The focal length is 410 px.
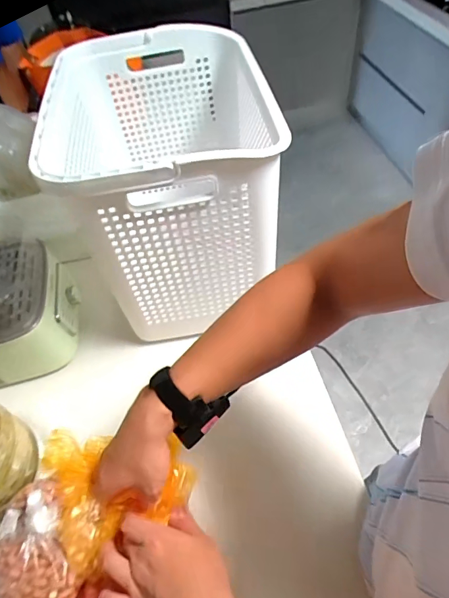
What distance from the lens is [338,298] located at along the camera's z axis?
38.4cm

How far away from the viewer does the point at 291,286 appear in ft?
1.309

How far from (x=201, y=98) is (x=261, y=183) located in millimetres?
366

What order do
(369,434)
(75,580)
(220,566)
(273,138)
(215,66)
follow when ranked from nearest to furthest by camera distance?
(220,566)
(75,580)
(273,138)
(215,66)
(369,434)

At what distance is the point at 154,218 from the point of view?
490 millimetres

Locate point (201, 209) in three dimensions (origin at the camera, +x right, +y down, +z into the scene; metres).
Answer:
(-0.027, -0.108, 0.490)

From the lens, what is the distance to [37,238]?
0.740 m

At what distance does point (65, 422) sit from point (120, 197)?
0.445 m

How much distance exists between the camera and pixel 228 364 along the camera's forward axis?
0.414m

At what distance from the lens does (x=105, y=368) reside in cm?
71.5

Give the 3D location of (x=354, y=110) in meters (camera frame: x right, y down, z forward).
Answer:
(0.706, -1.027, 2.222)

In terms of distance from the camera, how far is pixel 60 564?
43.5 centimetres

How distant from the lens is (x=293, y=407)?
591 mm

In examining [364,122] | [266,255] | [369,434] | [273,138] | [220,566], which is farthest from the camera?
[364,122]

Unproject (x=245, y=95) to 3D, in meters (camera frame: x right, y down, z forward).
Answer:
(0.037, -0.354, 0.711)

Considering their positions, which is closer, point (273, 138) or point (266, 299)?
point (266, 299)

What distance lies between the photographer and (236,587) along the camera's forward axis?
49.5 centimetres

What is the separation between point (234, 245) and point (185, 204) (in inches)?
4.00

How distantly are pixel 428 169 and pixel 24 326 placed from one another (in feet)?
1.885

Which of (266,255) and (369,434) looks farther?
(369,434)

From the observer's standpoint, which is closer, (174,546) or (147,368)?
(174,546)

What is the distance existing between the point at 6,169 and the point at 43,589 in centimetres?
69.5

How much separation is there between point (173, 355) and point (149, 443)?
30.9 cm
